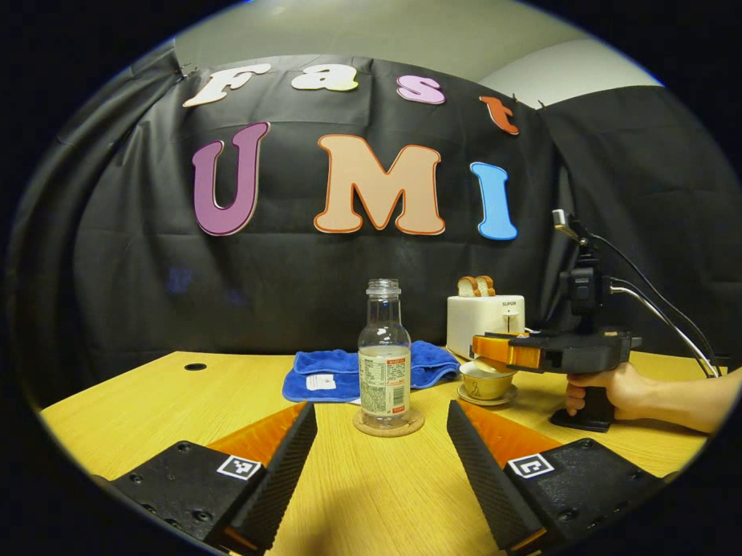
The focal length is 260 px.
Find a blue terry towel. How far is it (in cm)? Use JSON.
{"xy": [322, 379], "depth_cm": 41.8}
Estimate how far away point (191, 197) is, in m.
0.487
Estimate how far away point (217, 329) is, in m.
0.552
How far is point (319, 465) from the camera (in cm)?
19.6
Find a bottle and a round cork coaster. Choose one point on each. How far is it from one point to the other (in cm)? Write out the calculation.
Bottle: at (383, 342), depth ≈ 26.6 cm
Round cork coaster: at (415, 418), depth ≈ 29.2 cm
Difference across the image ≈ 13.1 cm
Depth difference = 29.2 − 26.6 = 2.6 cm
Distance = √(difference across the image² + depth difference²) = √(13.1² + 2.6²) = 13.4 cm
